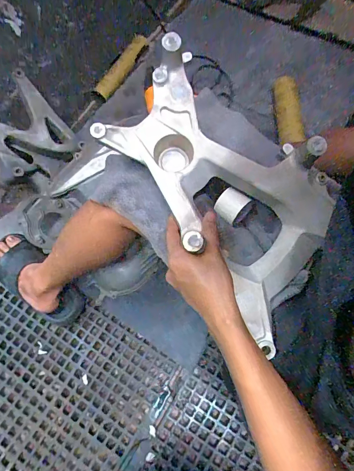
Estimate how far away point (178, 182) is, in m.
0.383
